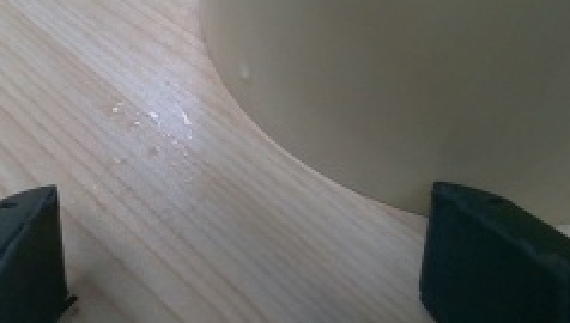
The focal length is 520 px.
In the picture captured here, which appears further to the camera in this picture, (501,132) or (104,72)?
(104,72)

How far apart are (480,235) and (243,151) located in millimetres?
57

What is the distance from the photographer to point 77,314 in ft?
0.315

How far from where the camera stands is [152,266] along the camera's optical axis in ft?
0.339

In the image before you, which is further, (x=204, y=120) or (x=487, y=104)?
(x=204, y=120)

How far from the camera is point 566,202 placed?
0.105m

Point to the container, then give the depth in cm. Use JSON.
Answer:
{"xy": [463, 37], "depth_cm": 8.3}

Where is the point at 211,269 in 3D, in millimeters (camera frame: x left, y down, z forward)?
(15, 22, 105)

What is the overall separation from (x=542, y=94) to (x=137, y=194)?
0.077m

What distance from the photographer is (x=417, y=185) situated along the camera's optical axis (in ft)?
0.366

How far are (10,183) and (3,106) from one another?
0.073 feet

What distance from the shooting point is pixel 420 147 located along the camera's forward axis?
9.2cm

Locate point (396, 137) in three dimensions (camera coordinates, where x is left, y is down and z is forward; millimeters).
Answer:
(-20, -4, 102)

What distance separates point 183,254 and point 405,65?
0.056 m

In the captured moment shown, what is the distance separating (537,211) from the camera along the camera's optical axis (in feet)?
0.330

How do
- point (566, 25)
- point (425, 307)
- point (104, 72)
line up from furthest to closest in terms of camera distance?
1. point (104, 72)
2. point (425, 307)
3. point (566, 25)

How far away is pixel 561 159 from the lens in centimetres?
10.0

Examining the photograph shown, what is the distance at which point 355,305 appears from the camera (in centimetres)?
10.6
